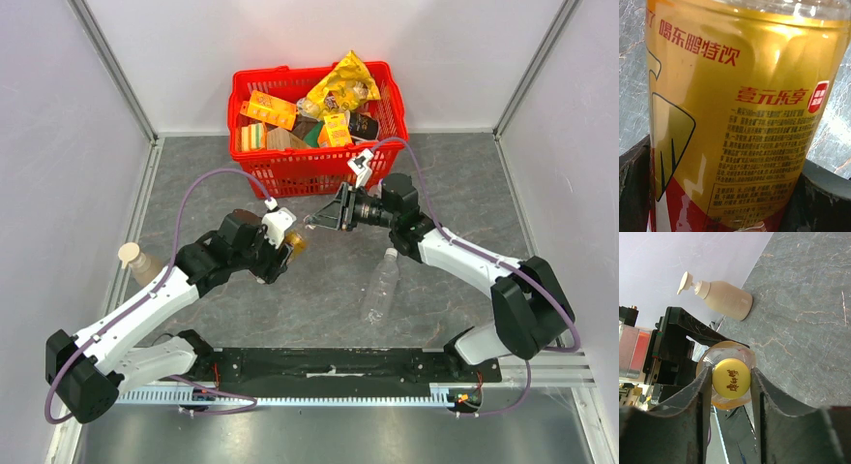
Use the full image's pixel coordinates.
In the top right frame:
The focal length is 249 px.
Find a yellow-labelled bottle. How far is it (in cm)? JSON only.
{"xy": [750, 69], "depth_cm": 6.1}
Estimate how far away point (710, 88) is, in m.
0.07
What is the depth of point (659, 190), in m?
0.09
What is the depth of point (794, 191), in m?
0.09
